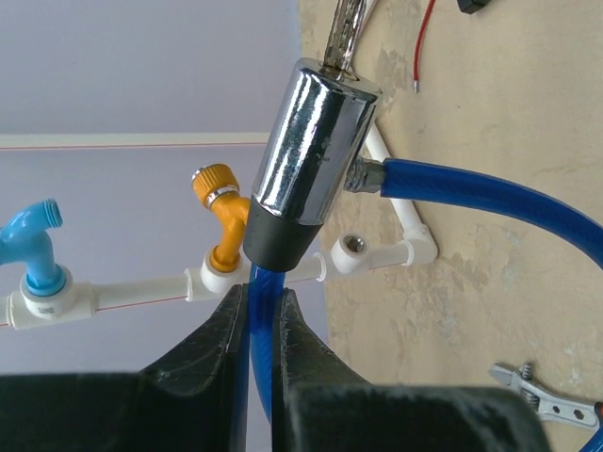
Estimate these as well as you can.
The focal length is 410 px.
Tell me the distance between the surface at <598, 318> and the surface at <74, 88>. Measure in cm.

80.0 cm.

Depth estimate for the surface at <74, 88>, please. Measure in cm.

68.7 cm.

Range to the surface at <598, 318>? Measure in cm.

36.4 cm.

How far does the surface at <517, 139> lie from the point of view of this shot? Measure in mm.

424 mm.

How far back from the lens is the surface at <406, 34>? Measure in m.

0.564 m.

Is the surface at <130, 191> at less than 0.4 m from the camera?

Nope.

